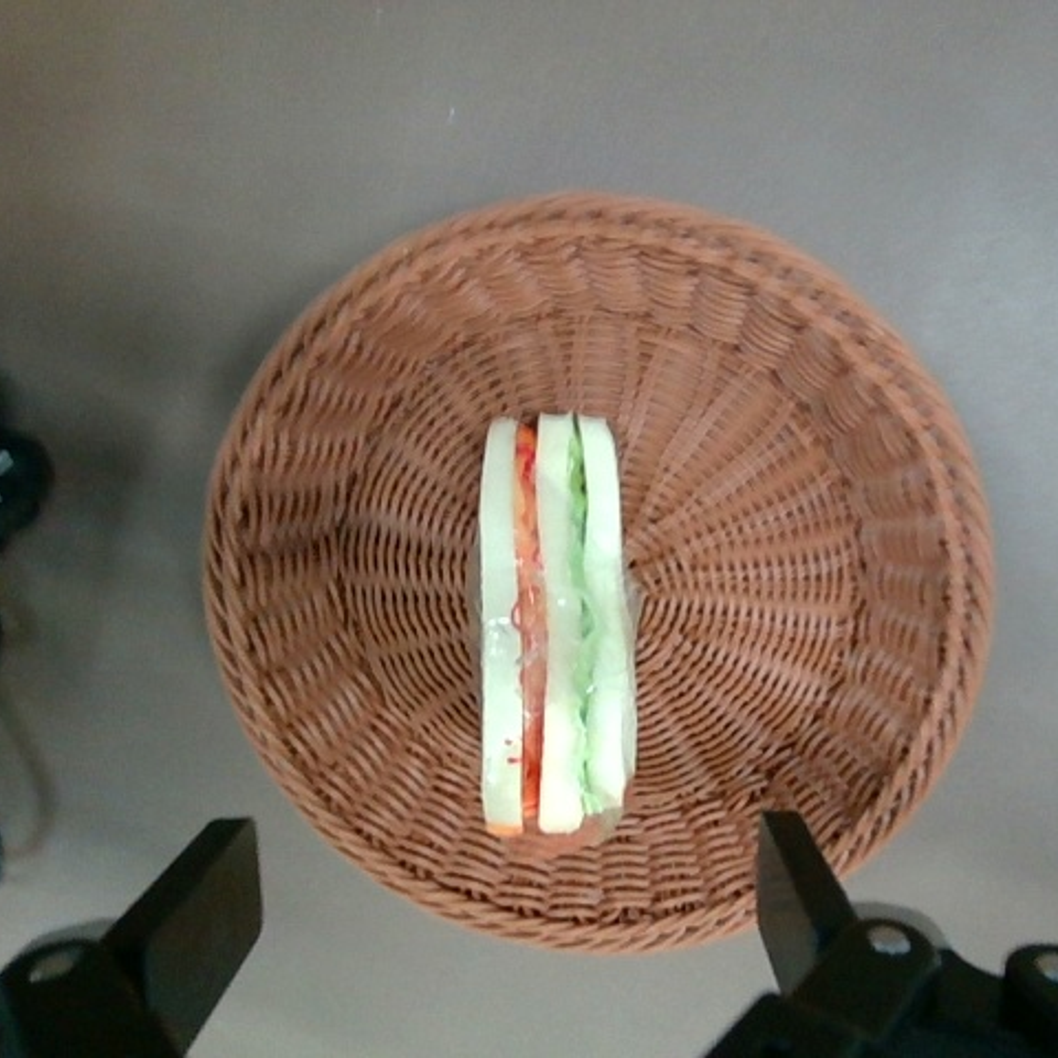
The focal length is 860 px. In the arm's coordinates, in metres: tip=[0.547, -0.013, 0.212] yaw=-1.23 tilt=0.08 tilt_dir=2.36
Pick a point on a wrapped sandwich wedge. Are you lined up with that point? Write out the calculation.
Wrapped sandwich wedge: pixel (554, 629)
Spot straight below the gripper: (613, 624)
Offset right in the picture ≈ -0.018 m
Offset up in the picture ≈ 0.000 m
Picture right, in the arm's axes = (cos(yaw), sin(yaw)) = (cos(-1.23), sin(-1.23)) = (0.334, -0.942)
Picture up, in the arm's axes = (-sin(yaw), cos(yaw)) = (0.942, 0.334)
Move = offset right * picture right + offset up * picture up = -0.018 * (0.334, -0.942) + 0.000 * (0.942, 0.334) = (-0.006, 0.017) m
Goal = tip + move = (0.547, -0.013) + (-0.006, 0.017) = (0.541, 0.004) m
Distance to move = sqrt((-0.006)^2 + 0.017^2) = 0.018 m
Lined up (within 0.02 m)? 0.018 < 0.02, so yes
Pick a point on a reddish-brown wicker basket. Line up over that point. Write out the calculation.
Reddish-brown wicker basket: pixel (840, 422)
Spot straight below the gripper: (613, 624)
Offset right in the picture ≈ 0.082 m
Offset up in the picture ≈ 0.062 m
Picture right, in the arm's axes = (cos(yaw), sin(yaw)) = (cos(-1.23), sin(-1.23)) = (0.334, -0.942)
Picture up, in the arm's axes = (-sin(yaw), cos(yaw)) = (0.942, 0.334)
Move = offset right * picture right + offset up * picture up = 0.082 * (0.334, -0.942) + 0.062 * (0.942, 0.334) = (0.086, -0.057) m
Goal = tip + move = (0.547, -0.013) + (0.086, -0.057) = (0.633, -0.070) m
Distance to move = sqrt(0.086^2 + (-0.057)^2) = 0.103 m
Lined up before moving (within 0.02 m)? 0.103 >= 0.02, so no
